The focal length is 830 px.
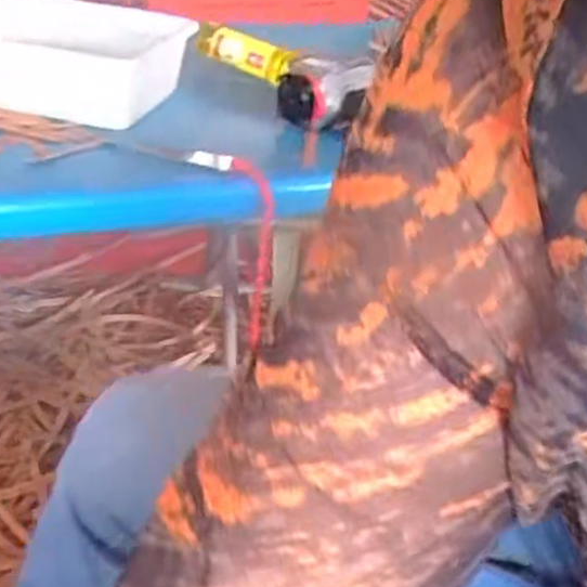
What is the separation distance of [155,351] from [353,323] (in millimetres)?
1182

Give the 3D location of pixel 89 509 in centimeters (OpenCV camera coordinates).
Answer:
(-10.3, 11.0, 40.7)

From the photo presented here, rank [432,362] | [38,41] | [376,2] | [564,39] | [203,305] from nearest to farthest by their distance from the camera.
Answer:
[564,39]
[432,362]
[38,41]
[203,305]
[376,2]

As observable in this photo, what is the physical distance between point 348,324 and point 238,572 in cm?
7.2

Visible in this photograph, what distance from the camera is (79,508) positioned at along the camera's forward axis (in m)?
0.410

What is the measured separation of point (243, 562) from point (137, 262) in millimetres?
1385

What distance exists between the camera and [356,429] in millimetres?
205

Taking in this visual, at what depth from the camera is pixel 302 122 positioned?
0.852 meters

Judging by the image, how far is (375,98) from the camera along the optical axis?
0.693ft

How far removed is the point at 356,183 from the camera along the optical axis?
20.8 centimetres

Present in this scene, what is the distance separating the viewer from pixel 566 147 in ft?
0.539

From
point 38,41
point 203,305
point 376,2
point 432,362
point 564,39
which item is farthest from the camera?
point 376,2

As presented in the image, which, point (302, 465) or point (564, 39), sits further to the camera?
point (302, 465)

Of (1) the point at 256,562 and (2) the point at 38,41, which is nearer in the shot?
(1) the point at 256,562

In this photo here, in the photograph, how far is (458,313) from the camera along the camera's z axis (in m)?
0.191

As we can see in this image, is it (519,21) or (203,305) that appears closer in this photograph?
(519,21)

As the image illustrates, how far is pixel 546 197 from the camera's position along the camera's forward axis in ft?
0.549

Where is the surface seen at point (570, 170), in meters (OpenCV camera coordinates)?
(0.052, -0.023, 0.164)

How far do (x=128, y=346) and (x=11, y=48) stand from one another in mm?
623

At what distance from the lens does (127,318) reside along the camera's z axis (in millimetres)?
1410

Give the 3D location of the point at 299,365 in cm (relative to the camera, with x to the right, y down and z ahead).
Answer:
(0.1, 1.9, 21.5)
